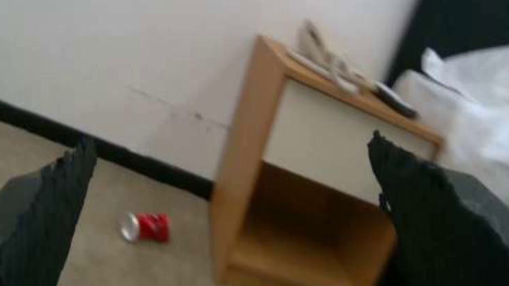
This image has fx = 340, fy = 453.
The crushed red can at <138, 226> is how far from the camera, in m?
~0.841 m

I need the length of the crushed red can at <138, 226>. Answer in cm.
~12.5 cm

